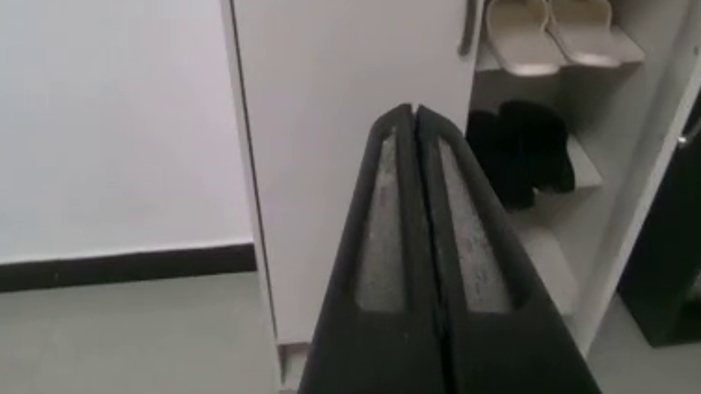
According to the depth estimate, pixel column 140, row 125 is 94.1 cm from the camera.
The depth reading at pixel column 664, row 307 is 100.1 cm.
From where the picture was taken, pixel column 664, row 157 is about 72.3 cm away.
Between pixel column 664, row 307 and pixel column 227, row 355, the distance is 72.8 cm.
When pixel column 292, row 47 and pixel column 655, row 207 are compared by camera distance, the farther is pixel column 655, row 207.
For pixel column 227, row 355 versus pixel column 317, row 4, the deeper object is pixel column 227, row 355.
